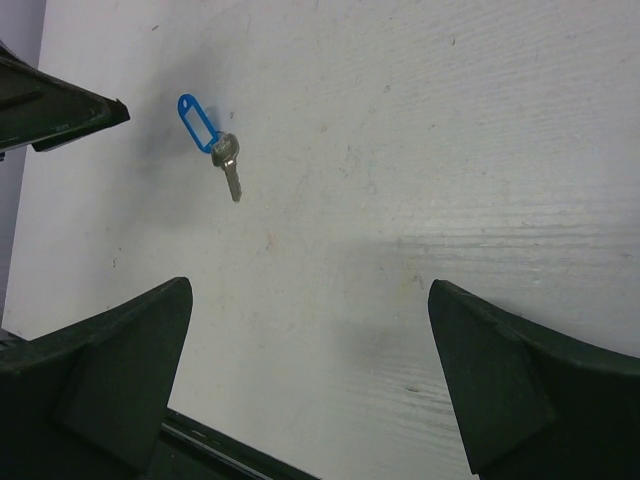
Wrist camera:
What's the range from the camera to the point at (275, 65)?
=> 26.6cm
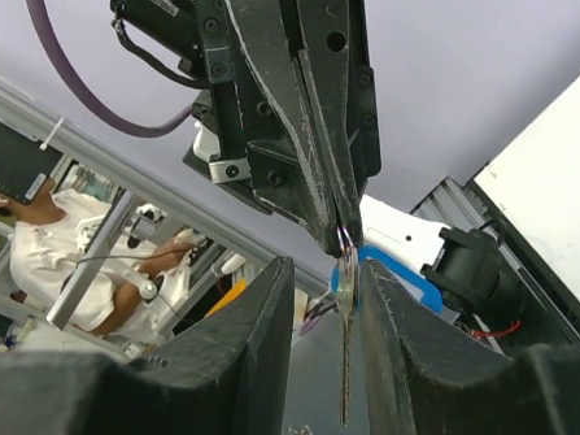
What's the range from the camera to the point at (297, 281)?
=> 89.7cm
